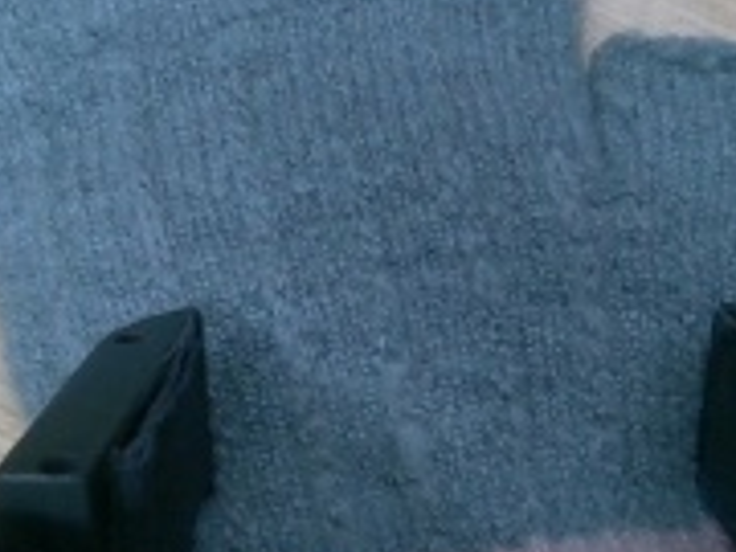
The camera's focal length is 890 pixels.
(1) Estimate the real-world distance between the surface at 255,51 and the fingerless glove located at 370,206. Use millimetres.
Solution: approximately 38 mm
(2) Please determine whether the surface at 415,292 is closer to the camera than the surface at 255,51.
Solution: yes
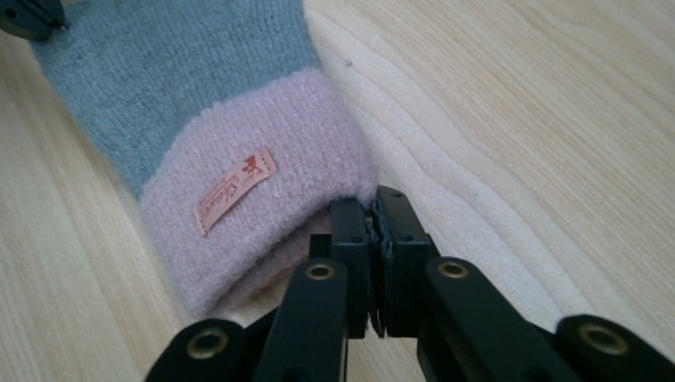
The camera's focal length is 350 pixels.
(3) Estimate the real-world distance between the surface at 521,156 and the surface at 543,85. Use millimetres.
Solution: approximately 44 mm
